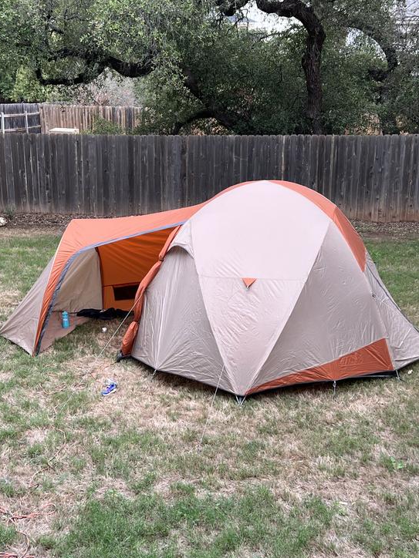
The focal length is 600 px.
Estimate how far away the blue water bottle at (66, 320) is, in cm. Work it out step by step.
Edge pixels: (65, 311), (65, 329)
True span ≈ 20.4 cm
Span in pixels = 329 − 311 = 18 px
Depth = focal length × true span / span in pixels = 600 × 20.4 / 18 = 680.0 cm
